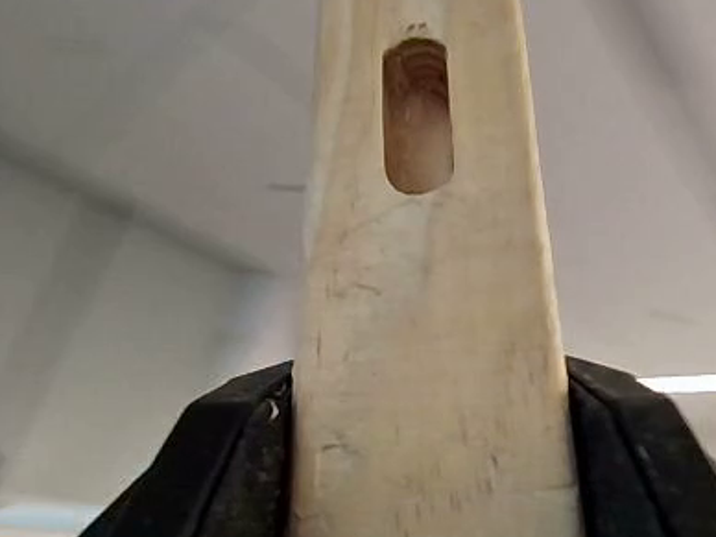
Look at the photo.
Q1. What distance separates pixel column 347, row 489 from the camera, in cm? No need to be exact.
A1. roughly 7 cm

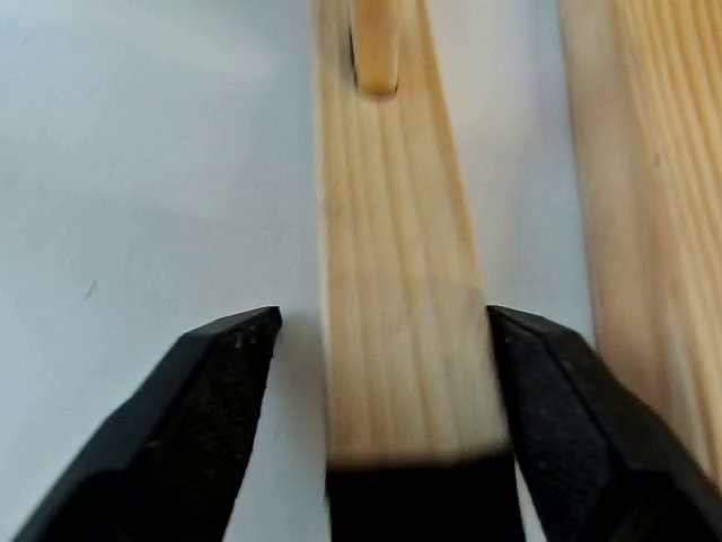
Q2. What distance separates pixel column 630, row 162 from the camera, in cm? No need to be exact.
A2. roughly 11 cm

